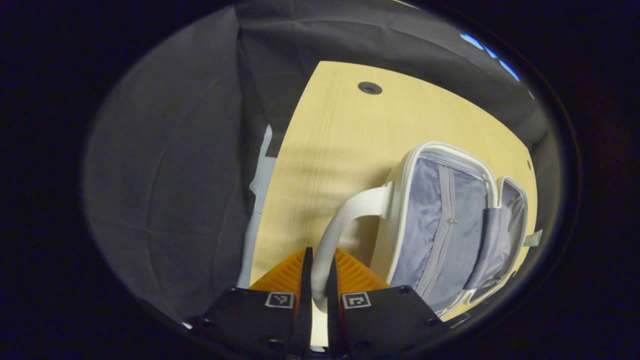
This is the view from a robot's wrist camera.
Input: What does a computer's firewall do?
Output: It filters network traffic to block unwanted connections
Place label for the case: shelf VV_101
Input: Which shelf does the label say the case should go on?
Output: Shelf VV_101
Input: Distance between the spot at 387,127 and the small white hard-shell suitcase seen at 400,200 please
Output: 21 cm
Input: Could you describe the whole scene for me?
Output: Seen through a round wide-angle view, a light wood tabletop holds an open white case with a grey fabric lining and a curved white handle. A black gripper with orange fingers comes in from the bottom, close to the handle. Dark fabric fills much of the background, and the edges of the picture are black.
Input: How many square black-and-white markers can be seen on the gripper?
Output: Two
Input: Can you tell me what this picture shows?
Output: A gripper with orange fingers reaches toward an open white case with a grey lining on a light wooden table.
